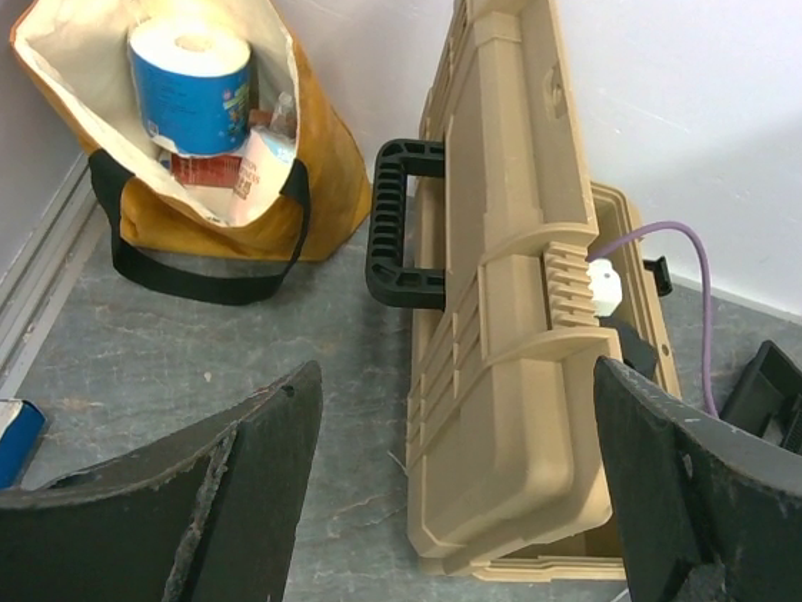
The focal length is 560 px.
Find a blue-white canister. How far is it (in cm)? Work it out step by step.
Pixel: (190, 65)
Edge pixels: (189, 20), (189, 155)
Apparent span = 155 − 20 = 135 px
Physical span ≈ 13.6 cm
Depth = focal length × physical span / apparent span = 560 × 13.6 / 135 = 56.4 cm
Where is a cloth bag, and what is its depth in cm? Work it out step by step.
Pixel: (70, 40)
Edge pixels: (89, 164), (308, 61)
Apparent span = √((308 − 89)² + (164 − 61)²) = 242 px
Physical span ≈ 19.2 cm
Depth = focal length × physical span / apparent span = 560 × 19.2 / 242 = 44.4 cm
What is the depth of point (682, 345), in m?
0.87
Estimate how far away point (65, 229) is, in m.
0.61
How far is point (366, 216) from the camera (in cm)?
75.9
